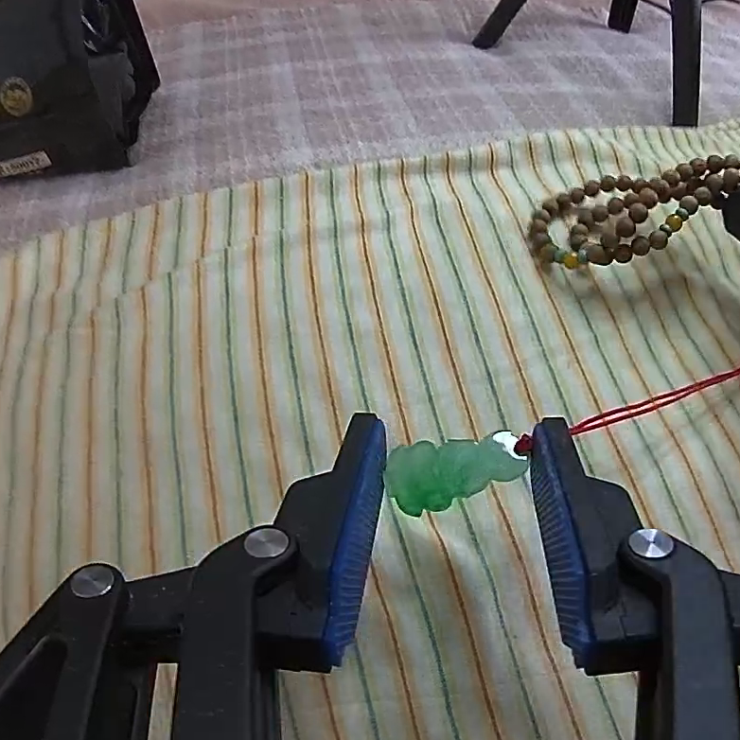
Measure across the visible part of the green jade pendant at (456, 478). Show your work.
True size ≈ 1.3 cm
Edges: (448, 441), (462, 499)
Size in pixels = √((462 - 448)² + (499 - 441)²) = 60 px
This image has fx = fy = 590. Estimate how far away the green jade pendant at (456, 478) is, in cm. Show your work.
Distance from the camera = focal length × true size / size in pixels = 590 × 1.3 / 60 = 12.8 cm
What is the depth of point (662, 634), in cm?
5.8
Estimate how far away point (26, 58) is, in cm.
16.7
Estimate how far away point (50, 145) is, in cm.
19.6
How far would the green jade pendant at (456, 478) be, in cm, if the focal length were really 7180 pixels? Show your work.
Distance from the camera = focal length × true size / size in pixels = 7180 × 1.3 / 60 = 155.6 cm
